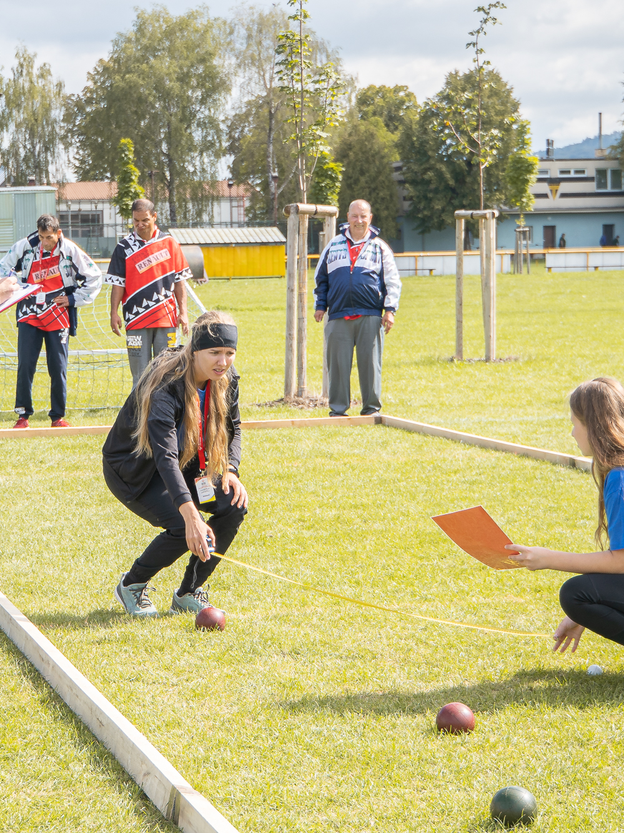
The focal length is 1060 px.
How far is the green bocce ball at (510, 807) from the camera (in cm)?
292.8
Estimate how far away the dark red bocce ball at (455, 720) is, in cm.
356.1
